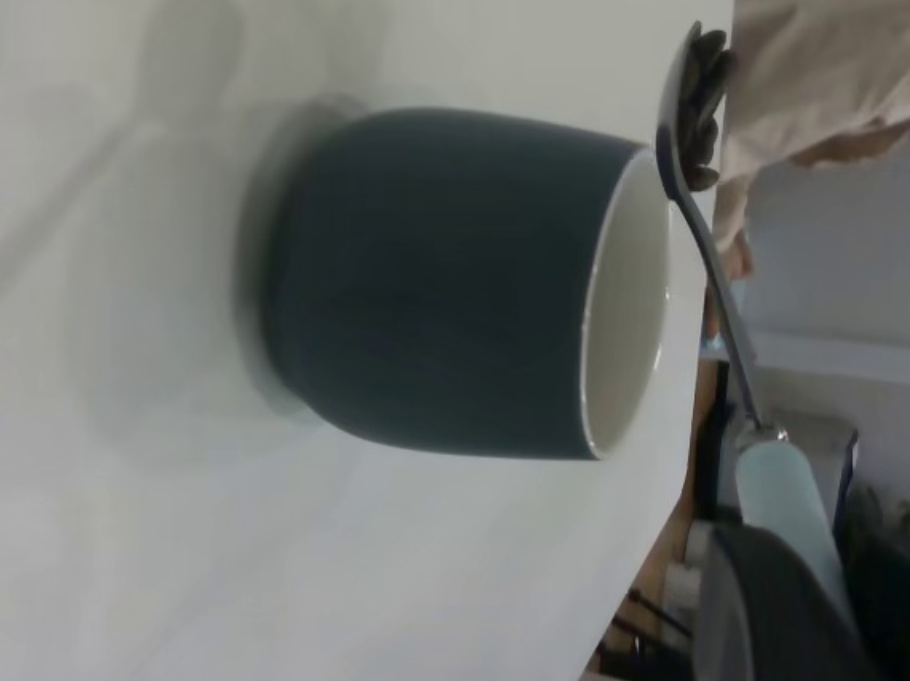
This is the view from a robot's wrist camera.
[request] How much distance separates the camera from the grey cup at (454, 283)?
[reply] about 23.8 centimetres
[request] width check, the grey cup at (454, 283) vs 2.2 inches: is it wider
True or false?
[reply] true
